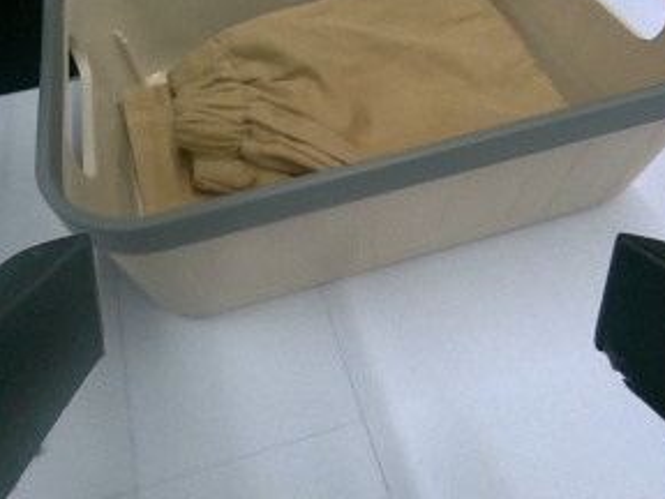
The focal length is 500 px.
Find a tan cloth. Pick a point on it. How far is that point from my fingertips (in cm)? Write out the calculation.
Where the fingertips would meet: at (340, 260), depth ≈ 11.2 cm
Tan cloth: at (386, 68), depth ≈ 27.0 cm
Forward = object depth − fingertip depth = 27.0 − 11.2 = 15.8 cm
Right of the fingertips ≈ 3.7 cm
Down from the fingertips ≈ -9.2 cm
Total distance = √(forward² + right² + down²) = √(15.8² + 3.7² + (-9.2)²) = 18.7 cm
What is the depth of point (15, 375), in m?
0.064
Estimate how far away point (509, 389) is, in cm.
20.0
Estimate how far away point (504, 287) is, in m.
0.224
